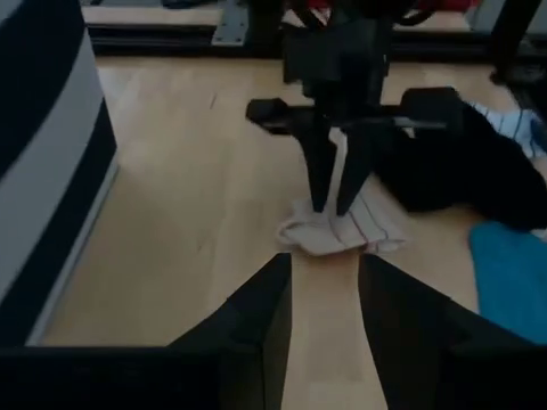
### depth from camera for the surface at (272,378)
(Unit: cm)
7.0 centimetres

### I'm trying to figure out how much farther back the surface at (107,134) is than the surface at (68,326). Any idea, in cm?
7.2 centimetres

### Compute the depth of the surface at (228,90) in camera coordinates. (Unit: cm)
51.9 centimetres

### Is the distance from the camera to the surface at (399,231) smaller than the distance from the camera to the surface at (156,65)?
yes

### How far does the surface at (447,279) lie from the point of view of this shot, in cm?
32.0 centimetres

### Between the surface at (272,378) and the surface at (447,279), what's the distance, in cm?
29.7 centimetres

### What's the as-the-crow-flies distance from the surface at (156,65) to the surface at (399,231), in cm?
43.7 centimetres

